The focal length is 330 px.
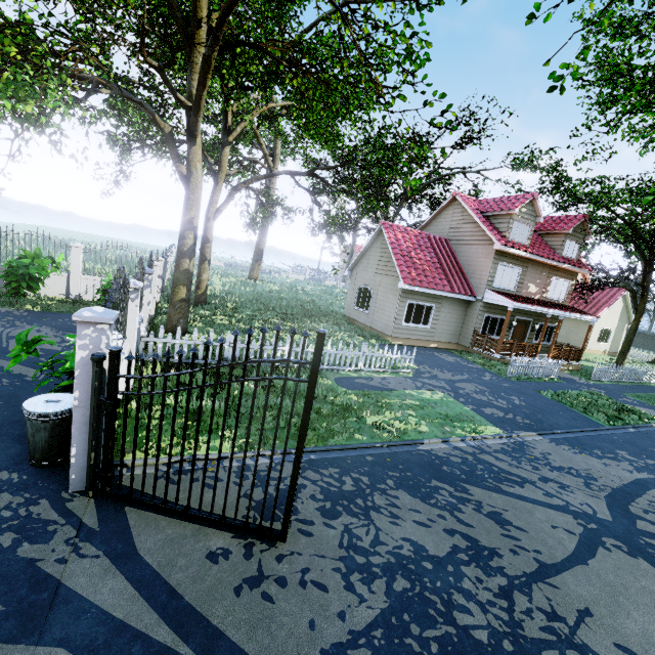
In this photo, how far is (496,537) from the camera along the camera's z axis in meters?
5.25

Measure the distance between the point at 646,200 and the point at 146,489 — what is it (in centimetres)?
732

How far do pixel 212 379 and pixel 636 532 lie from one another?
963 centimetres

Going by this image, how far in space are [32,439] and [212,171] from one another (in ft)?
47.8

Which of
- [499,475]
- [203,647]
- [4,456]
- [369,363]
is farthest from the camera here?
[369,363]

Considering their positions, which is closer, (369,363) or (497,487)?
(497,487)

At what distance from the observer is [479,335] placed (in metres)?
18.9

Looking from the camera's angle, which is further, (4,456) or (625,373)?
(625,373)

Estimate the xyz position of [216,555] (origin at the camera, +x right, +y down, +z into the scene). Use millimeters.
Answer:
(-1373, 2817, 4051)

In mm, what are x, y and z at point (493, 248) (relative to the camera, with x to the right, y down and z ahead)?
(9188, -4382, 18094)

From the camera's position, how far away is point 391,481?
6.19 metres

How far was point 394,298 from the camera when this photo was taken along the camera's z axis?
18.0m

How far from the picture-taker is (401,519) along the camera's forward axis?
17.3 feet

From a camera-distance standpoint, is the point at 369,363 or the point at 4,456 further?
the point at 369,363

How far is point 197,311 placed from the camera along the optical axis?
16.0 m

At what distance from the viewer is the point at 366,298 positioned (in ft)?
67.9

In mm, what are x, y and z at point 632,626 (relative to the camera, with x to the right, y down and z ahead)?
(3873, 3796, 4152)

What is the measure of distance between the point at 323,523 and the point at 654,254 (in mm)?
24163

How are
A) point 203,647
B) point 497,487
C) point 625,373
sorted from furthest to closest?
1. point 625,373
2. point 497,487
3. point 203,647

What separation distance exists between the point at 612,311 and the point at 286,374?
3908 centimetres

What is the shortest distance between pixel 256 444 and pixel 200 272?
38.8 ft

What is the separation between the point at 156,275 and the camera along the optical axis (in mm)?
13086

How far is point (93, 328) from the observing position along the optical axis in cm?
420
